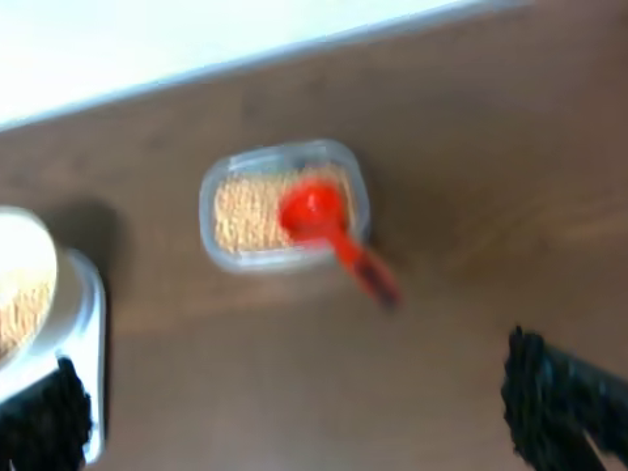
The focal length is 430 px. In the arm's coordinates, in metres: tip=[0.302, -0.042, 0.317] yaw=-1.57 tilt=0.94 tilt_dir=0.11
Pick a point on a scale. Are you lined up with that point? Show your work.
Scale: at (81, 347)
Spot straight below the gripper: (333, 445)
Error right in the picture: about -0.251 m
Error up in the picture: about 0.088 m
Picture right, in the arm's axes = (cos(yaw), sin(yaw)) = (cos(-1.57), sin(-1.57)) = (0.001, -1.000)
Picture up, in the arm's axes = (-sin(yaw), cos(yaw)) = (1.000, 0.001)
Move = error right * picture right + error up * picture up = -0.251 * (0.001, -1.000) + 0.088 * (1.000, 0.001) = (0.088, 0.251) m
Target = tip + move = (0.302, -0.042) + (0.088, 0.251) = (0.390, 0.209) m
Distance to move = sqrt(0.088^2 + 0.251^2) = 0.266 m
Lined up (within 0.02 m)? 0.266 >= 0.02, so no
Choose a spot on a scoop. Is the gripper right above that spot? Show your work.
Scoop: at (312, 207)
Spot straight below the gripper: (333, 445)
Error right in the picture: about -0.009 m
Error up in the picture: about 0.210 m
Picture right, in the arm's axes = (cos(yaw), sin(yaw)) = (cos(-1.57), sin(-1.57)) = (0.001, -1.000)
Picture up, in the arm's axes = (-sin(yaw), cos(yaw)) = (1.000, 0.001)
Move = error right * picture right + error up * picture up = -0.009 * (0.001, -1.000) + 0.210 * (1.000, 0.001) = (0.210, 0.009) m
Target = tip + move = (0.302, -0.042) + (0.210, 0.009) = (0.512, -0.033) m
Distance to move = sqrt(0.210^2 + 0.009^2) = 0.210 m
Lined up (within 0.02 m)? 0.210 >= 0.02, so no
